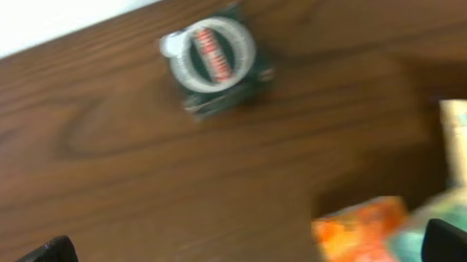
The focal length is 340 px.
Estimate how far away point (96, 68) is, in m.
0.275
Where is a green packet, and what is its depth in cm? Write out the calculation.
Position in the image: (219, 66)
Edge pixels: (198, 22), (236, 103)
Size in pixels = sqrt((236 - 198)^2 + (103 - 22)^2) = 89 px
Actual size: about 6.5 cm
Depth = focal length * actual size / size in pixels = 340 * 6.5 / 89 = 24.8 cm
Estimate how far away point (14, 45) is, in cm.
27.3
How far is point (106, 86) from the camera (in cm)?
27.1
